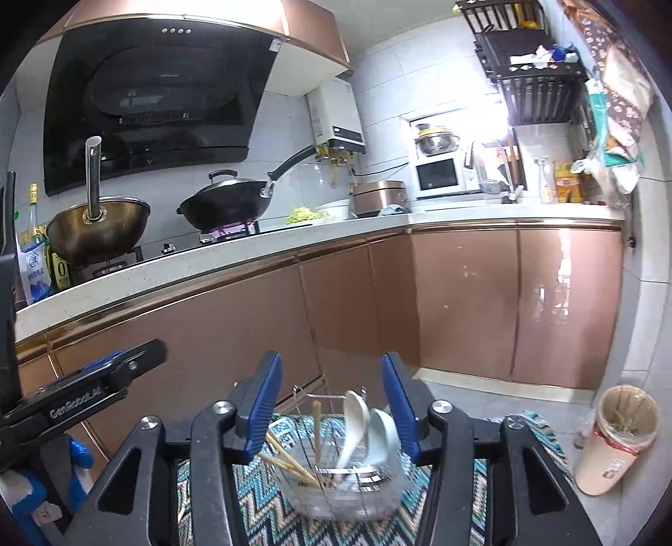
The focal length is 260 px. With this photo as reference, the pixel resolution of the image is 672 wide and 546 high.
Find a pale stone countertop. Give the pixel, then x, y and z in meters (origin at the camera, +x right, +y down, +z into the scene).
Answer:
(336, 234), at (0.011, -0.154, 0.687)

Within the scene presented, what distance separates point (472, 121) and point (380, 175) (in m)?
0.725

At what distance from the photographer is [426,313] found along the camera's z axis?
1073 mm

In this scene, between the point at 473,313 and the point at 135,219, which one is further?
the point at 473,313

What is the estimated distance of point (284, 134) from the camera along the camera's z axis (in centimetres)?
120.6

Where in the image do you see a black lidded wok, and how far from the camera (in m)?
[227,206], 0.679 m

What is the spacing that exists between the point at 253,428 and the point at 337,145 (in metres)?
1.536

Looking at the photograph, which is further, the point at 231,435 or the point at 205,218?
the point at 205,218

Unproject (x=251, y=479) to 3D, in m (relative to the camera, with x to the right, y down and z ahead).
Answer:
(-0.125, 0.290, 0.309)

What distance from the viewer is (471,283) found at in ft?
2.949

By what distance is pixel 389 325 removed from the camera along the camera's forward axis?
925 mm

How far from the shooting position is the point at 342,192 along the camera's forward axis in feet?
5.107

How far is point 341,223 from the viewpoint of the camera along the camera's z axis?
0.699 metres

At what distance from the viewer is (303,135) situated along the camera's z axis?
129.7 cm

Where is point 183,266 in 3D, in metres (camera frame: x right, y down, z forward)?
(-0.261, -0.044, 0.400)

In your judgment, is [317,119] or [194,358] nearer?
[194,358]

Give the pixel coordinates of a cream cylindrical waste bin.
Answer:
(618, 437)

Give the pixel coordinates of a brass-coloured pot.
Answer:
[98, 231]

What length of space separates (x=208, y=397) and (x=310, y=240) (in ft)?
1.392

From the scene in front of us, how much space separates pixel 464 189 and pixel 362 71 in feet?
3.798

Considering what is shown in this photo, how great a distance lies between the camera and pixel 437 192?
53.42 inches
